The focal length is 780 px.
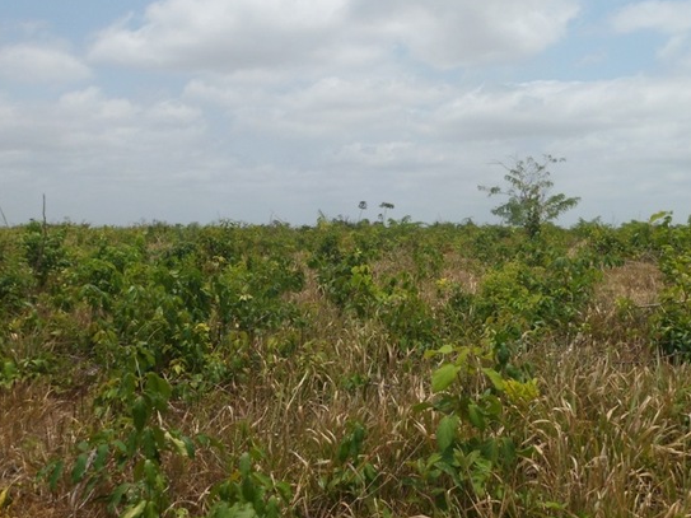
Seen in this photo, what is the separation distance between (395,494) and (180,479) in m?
1.36

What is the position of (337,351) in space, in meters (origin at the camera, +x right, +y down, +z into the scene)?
(-0.06, 0.78, 6.67)

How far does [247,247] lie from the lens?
11.8 metres

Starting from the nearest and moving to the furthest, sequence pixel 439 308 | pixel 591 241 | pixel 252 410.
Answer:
pixel 252 410 < pixel 439 308 < pixel 591 241

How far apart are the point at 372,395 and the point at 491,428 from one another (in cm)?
136

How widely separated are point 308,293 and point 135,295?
303cm

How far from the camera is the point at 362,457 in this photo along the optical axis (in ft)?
16.0

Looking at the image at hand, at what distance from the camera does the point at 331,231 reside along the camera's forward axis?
13.0 meters

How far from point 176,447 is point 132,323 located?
2.72 m

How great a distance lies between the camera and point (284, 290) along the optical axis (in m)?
8.85

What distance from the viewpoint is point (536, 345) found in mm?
6518

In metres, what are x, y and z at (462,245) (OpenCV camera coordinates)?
(2.01, -0.24, 13.28)

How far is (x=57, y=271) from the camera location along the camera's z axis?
9189mm

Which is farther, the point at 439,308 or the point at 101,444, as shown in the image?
the point at 439,308

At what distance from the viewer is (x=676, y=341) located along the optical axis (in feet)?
21.1

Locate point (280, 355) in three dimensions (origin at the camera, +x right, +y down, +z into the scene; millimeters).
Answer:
(-539, 810, 6664)

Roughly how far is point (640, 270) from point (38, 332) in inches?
296

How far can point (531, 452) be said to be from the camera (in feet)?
15.4

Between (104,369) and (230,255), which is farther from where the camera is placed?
(230,255)

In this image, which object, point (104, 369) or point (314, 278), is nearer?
point (104, 369)

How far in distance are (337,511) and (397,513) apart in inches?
15.2

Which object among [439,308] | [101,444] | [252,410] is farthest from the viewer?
[439,308]

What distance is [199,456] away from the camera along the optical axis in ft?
17.2
